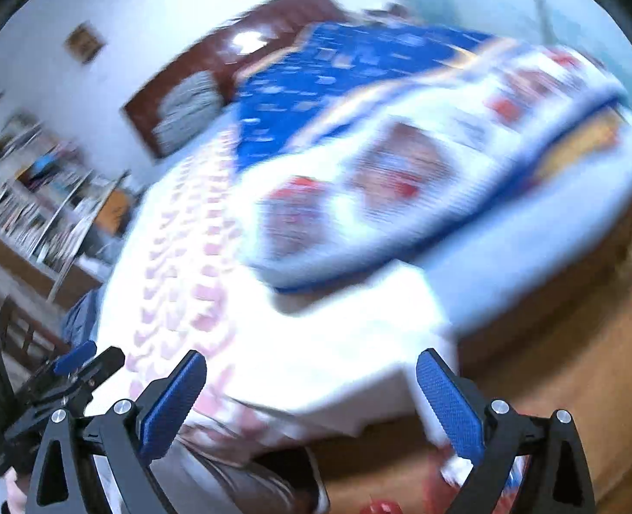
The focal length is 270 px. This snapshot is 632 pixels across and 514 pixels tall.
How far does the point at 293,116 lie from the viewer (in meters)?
0.58

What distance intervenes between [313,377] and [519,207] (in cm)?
27.7

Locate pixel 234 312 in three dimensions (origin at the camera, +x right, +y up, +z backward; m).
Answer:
(-0.110, -0.074, -0.345)

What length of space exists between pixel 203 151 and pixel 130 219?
1.00 metres

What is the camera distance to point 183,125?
1.38 m

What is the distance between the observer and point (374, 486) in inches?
19.99

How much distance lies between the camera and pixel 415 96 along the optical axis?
297mm

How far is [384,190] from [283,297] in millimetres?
165

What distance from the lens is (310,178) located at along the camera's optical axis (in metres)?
0.28

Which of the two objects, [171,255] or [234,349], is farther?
[171,255]

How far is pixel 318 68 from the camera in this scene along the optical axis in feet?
2.51

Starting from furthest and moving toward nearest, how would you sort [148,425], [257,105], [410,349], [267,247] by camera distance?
[257,105], [267,247], [410,349], [148,425]

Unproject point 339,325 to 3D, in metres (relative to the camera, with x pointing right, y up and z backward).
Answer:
(0.023, -0.065, -0.251)

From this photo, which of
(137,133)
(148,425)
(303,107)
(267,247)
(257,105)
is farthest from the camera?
(137,133)

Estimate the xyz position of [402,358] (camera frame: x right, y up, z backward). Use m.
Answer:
(0.080, -0.092, -0.225)

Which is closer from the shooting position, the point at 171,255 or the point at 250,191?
the point at 250,191

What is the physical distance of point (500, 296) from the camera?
8.51 inches

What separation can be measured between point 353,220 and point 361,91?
28.4cm

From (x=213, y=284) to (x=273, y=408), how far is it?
0.25 m

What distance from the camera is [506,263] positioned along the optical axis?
0.21 meters

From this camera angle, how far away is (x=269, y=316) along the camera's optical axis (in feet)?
1.00

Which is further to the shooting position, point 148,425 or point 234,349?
point 234,349

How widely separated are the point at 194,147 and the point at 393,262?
1394 millimetres
